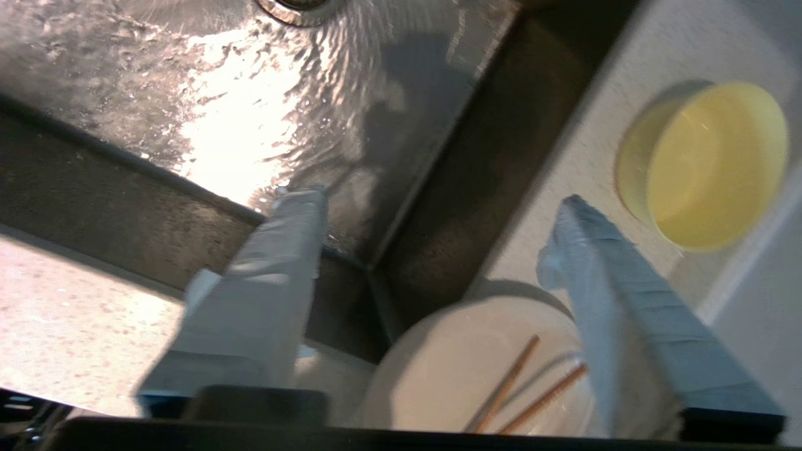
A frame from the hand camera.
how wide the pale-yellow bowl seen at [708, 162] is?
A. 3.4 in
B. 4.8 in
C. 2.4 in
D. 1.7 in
B
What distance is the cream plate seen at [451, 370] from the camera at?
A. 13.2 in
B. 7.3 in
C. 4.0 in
A
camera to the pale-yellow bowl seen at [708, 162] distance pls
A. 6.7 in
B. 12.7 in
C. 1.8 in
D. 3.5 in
B
